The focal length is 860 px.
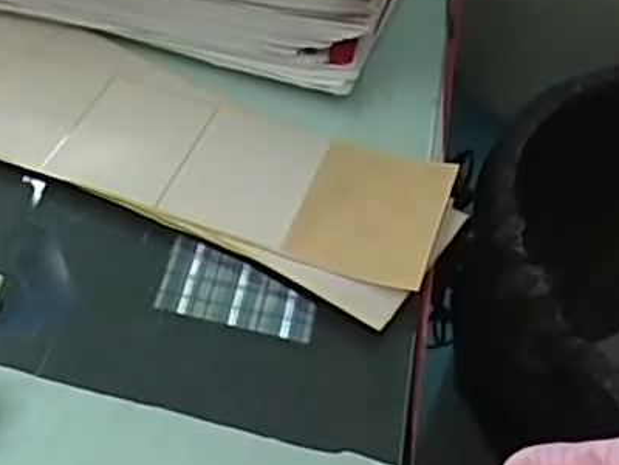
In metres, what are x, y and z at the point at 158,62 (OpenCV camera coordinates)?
(-0.091, -0.103, 0.515)

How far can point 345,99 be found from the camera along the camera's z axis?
20.39 inches

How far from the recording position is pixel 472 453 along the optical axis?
749mm

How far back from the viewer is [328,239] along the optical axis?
42.8 centimetres

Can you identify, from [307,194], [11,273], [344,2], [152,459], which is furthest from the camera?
[344,2]

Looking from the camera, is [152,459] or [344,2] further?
[344,2]

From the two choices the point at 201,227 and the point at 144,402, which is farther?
the point at 201,227

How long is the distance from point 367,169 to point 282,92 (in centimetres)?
8.3

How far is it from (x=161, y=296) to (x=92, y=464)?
9.0 centimetres

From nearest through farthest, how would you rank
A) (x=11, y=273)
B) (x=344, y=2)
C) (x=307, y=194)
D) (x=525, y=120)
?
(x=11, y=273) < (x=307, y=194) < (x=344, y=2) < (x=525, y=120)

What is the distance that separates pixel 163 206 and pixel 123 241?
0.094 feet

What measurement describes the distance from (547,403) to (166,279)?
0.348 meters

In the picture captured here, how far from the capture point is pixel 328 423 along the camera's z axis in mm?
371

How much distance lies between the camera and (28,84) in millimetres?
498

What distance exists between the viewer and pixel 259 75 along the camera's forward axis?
515 millimetres

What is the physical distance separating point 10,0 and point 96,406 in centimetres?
29.0

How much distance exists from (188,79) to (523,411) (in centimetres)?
33.8

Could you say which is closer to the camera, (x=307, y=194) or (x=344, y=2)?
(x=307, y=194)

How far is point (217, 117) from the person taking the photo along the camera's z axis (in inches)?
18.76

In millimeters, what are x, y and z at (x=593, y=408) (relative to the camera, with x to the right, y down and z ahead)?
(194, 123, 646)

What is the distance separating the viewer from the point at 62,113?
481 mm

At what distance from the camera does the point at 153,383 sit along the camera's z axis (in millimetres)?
372

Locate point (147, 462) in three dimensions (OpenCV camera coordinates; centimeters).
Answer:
(-6.6, 9.4, 34.6)
